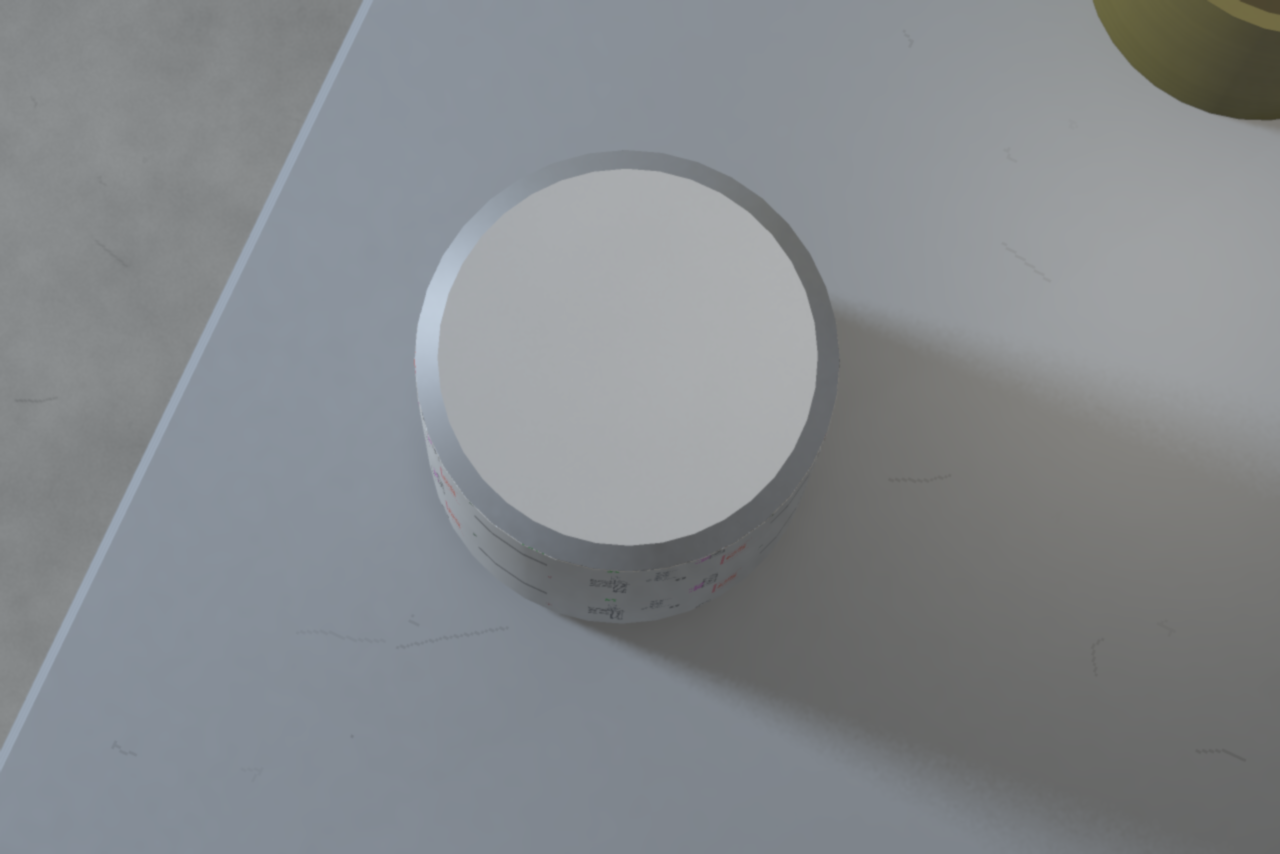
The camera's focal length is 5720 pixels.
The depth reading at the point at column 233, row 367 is 43.4 inches.
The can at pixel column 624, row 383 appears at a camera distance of 39.1 inches.
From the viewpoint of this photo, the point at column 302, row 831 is 43.0 inches away.
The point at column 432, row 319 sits 39.2 inches from the camera.
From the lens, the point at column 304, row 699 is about 43.1 inches away.
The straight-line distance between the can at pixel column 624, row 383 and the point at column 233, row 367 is 5.3 inches.
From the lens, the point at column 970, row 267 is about 43.6 inches away.
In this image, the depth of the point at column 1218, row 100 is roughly 43.2 inches.
